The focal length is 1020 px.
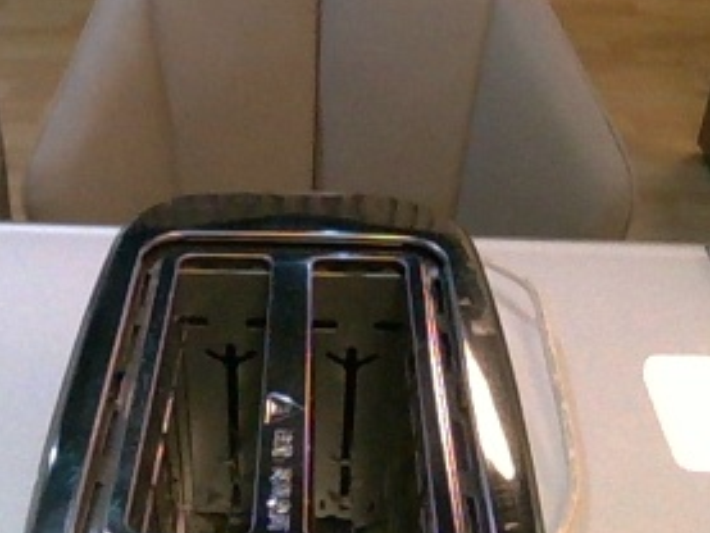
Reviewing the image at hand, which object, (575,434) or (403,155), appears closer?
(575,434)

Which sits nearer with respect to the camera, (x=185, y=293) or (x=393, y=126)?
(x=185, y=293)

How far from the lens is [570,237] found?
0.849m

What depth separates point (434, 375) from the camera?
1.170ft

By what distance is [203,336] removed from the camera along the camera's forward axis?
39.3 centimetres

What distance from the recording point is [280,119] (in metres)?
0.905

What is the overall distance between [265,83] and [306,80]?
0.037 m

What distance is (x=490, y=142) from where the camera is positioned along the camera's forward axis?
2.919ft

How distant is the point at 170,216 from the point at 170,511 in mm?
140

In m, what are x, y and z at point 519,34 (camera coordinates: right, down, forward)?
(0.134, -0.193, 0.866)

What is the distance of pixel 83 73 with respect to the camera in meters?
0.828

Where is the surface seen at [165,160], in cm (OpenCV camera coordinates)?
(-16.7, -9.4, 88.4)

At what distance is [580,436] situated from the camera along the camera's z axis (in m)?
0.610

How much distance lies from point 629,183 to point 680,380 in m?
0.227

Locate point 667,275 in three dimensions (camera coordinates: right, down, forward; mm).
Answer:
(219, 6, 757)

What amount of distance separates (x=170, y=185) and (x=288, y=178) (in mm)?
107

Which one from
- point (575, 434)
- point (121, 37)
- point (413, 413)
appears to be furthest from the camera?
point (121, 37)

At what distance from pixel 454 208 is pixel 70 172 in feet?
1.112

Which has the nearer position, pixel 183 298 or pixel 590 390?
pixel 183 298

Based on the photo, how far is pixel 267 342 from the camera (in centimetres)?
36.8

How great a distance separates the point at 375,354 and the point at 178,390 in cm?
9.5

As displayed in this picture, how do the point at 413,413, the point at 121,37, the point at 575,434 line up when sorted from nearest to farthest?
the point at 413,413
the point at 575,434
the point at 121,37

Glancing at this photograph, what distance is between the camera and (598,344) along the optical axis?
0.684 metres
